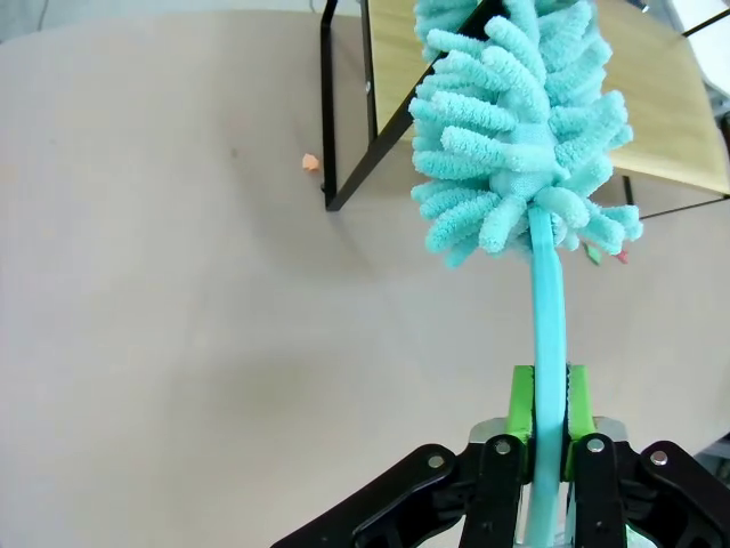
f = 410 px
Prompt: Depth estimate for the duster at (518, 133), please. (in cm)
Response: 12.7 cm

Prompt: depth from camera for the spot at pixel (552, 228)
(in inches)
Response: 5.2 in

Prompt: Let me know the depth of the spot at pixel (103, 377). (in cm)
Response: 28.3 cm

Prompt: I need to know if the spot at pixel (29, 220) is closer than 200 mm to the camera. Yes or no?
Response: No

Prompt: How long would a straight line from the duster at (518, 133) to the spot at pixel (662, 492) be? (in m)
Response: 0.118 m

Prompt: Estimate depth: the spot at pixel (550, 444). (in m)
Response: 0.106 m

